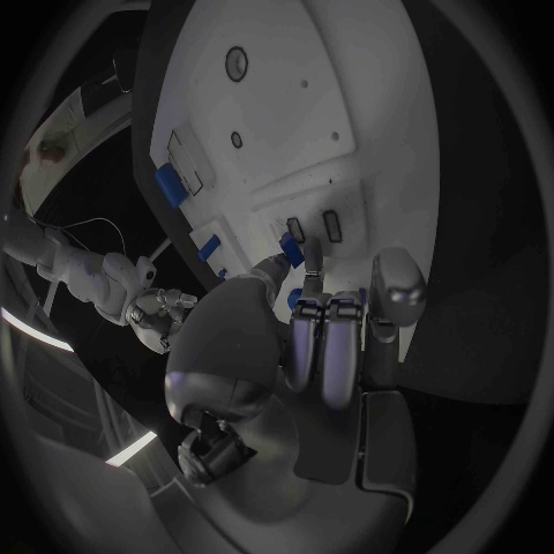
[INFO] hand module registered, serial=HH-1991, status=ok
Q: Is the gap between the camera and the small blue peg at x=292, y=251 smaller than 20 centimeters? True or false?
A: True.
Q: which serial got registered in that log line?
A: HH-1991
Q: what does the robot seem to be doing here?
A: It seems to be handling small parts at a panel with slots and holes in it.
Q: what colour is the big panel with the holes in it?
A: white or light grey
Q: What's the distance between the point at x=242, y=211 and the small blue peg at x=292, y=251? [cm] Just the number.
A: 8.6
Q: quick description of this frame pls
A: A dark fisheye wrist view of a robot hand in front of a pale panel with holes, slots and some blue pieces, with another robot arm off to the left.
Q: quick q: the point at x=212, y=192 under 10 centimeters from the cam? True or false?
A: False.
